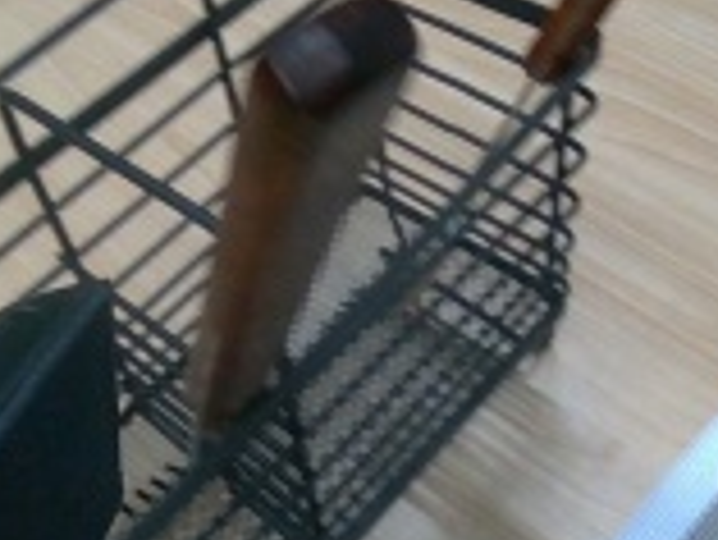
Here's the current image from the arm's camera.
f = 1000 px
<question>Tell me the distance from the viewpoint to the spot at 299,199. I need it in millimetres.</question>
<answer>Around 104 mm.</answer>
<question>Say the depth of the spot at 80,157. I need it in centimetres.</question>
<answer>Around 39.9 cm.</answer>
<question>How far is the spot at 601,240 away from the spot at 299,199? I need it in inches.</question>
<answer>Somewhere around 10.2 in.</answer>
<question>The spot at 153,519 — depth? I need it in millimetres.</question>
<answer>Estimated at 162 mm.</answer>
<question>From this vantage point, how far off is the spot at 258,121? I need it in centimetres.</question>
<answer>9.6 cm or so.</answer>
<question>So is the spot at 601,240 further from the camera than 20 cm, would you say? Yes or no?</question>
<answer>yes</answer>
